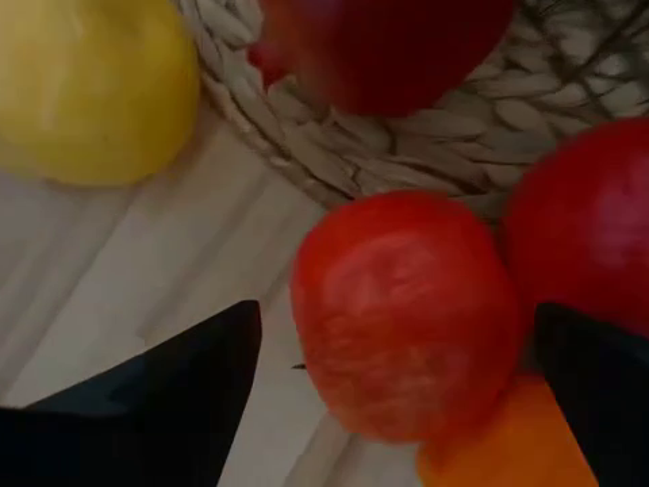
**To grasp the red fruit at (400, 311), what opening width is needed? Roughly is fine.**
6 centimeters

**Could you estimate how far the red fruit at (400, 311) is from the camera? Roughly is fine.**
11 centimeters

